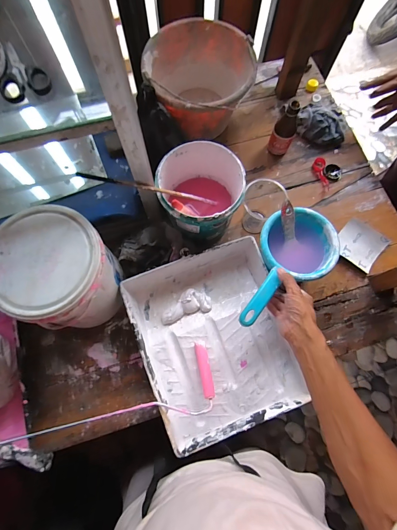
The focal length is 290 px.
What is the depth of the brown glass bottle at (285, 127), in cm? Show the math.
Edges: (298, 101), (271, 155)
Real size ≈ 13.9 cm
Apparent size = sqrt((298 - 271)^2 + (155 - 101)^2) = 60 px
Depth = focal length * real size / apparent size = 290 * 13.9 / 60 = 67.2 cm
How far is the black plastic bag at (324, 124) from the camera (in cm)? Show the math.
Edges: (296, 126), (345, 126)
Real size ≈ 12.2 cm
Apparent size = 345 - 296 = 49 px
Depth = focal length * real size / apparent size = 290 * 12.2 / 49 = 72.2 cm
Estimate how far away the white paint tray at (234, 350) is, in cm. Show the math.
Edges: (185, 257), (246, 431)
Real size ≈ 36.8 cm
Apparent size = sqrt((246 - 185)^2 + (431 - 257)^2) = 184 px
Depth = focal length * real size / apparent size = 290 * 36.8 / 184 = 58.0 cm
